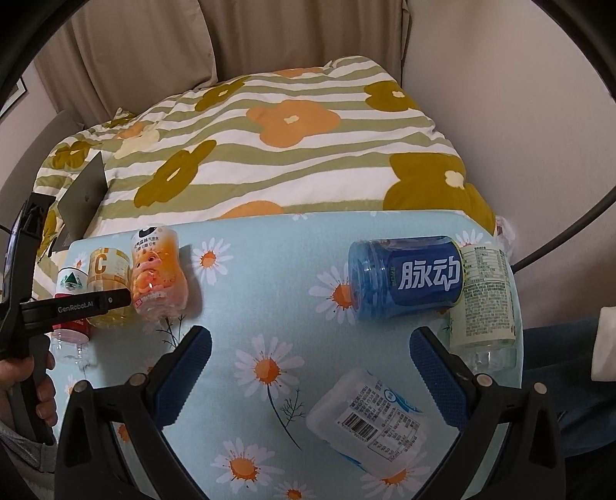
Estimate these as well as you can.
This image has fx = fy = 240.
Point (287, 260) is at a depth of 235 mm.
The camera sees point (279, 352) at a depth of 197 mm.
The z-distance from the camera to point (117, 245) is 267 mm.
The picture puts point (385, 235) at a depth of 241 mm.
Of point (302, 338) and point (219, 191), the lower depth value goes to point (302, 338).
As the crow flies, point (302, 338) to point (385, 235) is 135 mm.
